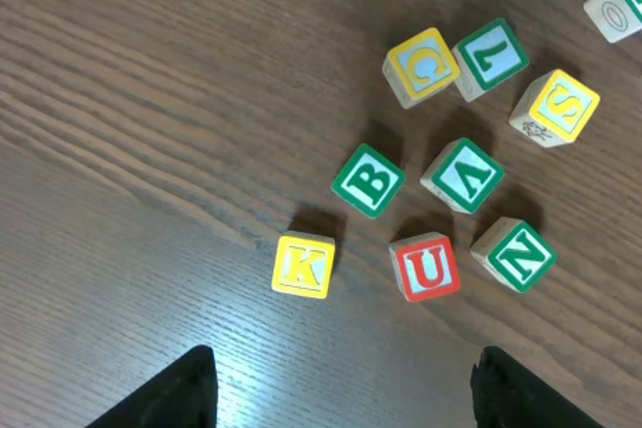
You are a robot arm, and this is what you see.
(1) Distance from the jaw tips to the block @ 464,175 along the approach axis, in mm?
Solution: approximately 154 mm
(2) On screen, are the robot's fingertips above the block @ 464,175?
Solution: no
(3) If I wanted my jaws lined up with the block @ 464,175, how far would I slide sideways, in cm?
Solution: right by 6.5 cm
